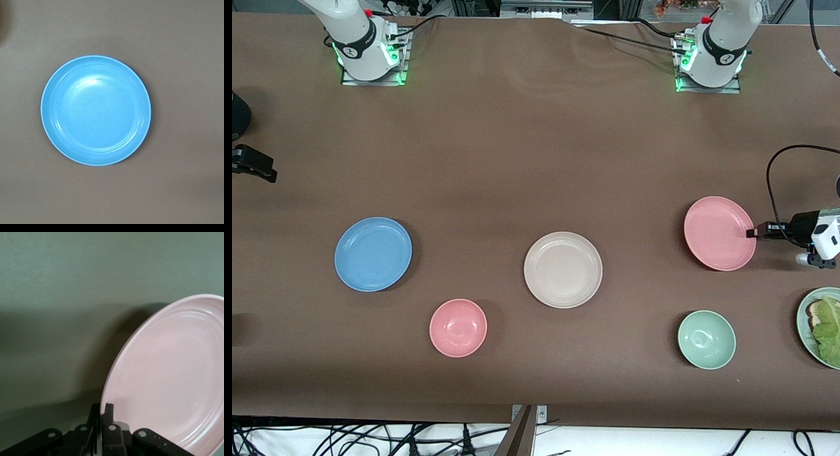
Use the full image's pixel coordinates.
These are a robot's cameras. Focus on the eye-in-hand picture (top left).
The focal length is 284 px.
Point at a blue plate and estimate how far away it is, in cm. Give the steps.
Position in the image: (94, 110)
Edges: (40, 110), (151, 110)
Size in pixels = 151 − 40 = 111 px
Real size ≈ 20.0 cm
Distance = focal length × real size / size in pixels = 284 × 20.0 / 111 = 51.2 cm
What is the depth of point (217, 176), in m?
0.545
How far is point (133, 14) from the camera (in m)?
0.492
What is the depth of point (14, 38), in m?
0.507
